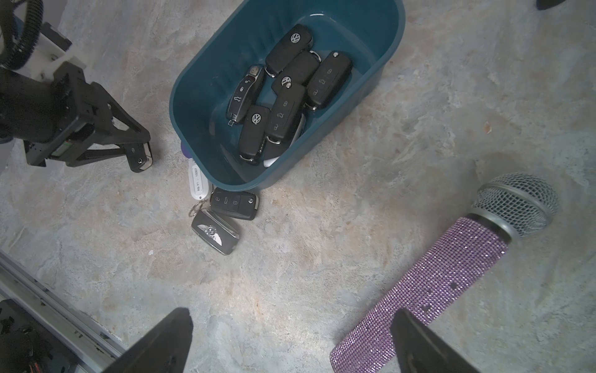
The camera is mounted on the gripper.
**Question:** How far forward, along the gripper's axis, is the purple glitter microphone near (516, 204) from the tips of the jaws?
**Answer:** approximately 3.5 in

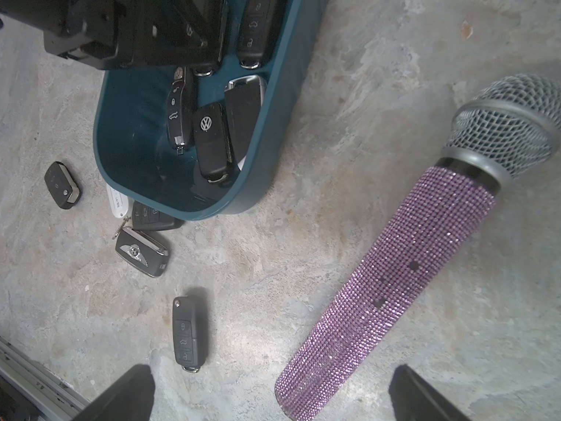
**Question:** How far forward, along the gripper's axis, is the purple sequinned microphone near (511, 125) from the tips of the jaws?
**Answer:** approximately 2.8 in

